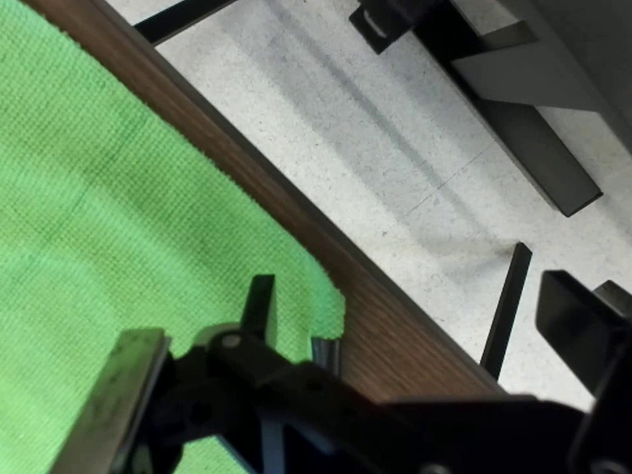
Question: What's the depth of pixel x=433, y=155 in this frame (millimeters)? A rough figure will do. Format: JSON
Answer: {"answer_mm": 850}

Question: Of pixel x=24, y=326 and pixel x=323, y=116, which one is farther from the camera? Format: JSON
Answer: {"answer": "pixel x=323, y=116"}

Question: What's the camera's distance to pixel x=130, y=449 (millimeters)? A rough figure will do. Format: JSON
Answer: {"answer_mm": 82}

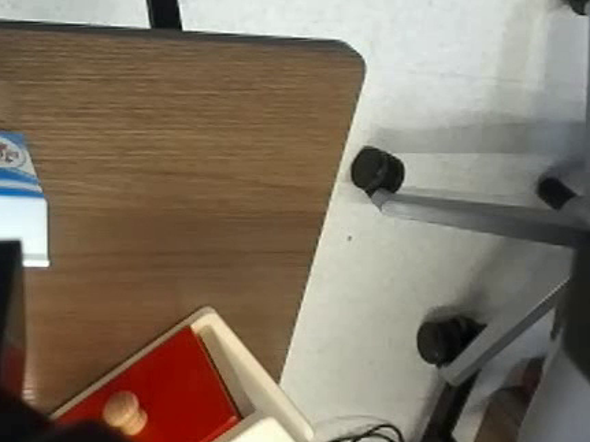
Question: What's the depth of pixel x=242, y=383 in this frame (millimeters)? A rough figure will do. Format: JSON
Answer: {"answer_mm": 602}

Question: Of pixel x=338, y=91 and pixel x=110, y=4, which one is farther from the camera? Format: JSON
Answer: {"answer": "pixel x=110, y=4"}

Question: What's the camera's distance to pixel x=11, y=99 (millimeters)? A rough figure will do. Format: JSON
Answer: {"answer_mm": 523}

